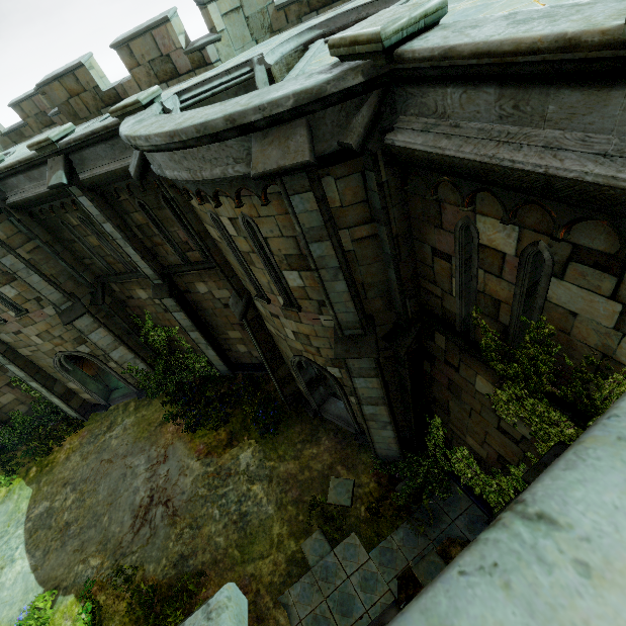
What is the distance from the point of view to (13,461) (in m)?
16.0

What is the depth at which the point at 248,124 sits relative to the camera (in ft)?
13.9

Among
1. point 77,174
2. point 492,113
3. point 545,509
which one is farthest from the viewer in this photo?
point 77,174

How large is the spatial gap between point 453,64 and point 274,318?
6.81 m

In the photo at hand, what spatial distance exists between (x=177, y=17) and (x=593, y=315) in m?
12.6

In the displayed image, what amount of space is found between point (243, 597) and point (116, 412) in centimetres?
1830

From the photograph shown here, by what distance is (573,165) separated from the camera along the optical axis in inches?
104

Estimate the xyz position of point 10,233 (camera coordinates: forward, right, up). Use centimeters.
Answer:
(1114, -1038, 273)

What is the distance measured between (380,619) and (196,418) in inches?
454

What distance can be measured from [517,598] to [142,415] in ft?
58.7

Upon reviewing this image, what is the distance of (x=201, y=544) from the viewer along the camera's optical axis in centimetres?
1069

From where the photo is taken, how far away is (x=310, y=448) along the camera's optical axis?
11950 mm

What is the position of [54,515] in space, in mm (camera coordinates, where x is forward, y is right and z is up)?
(13277, -10643, -8325)

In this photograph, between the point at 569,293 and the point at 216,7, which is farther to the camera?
the point at 216,7

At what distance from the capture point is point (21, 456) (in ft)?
52.7

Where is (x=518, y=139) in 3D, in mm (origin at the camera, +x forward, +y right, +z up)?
(2978, 1886, 1596)

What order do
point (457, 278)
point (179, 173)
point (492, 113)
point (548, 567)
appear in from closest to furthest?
point (548, 567) → point (492, 113) → point (457, 278) → point (179, 173)

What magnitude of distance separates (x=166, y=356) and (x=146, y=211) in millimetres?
8016

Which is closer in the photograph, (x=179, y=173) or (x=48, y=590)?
(x=179, y=173)

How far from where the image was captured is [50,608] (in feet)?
34.9

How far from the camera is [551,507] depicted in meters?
0.56

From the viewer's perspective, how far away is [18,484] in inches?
591

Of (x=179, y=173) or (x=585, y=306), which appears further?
(x=179, y=173)
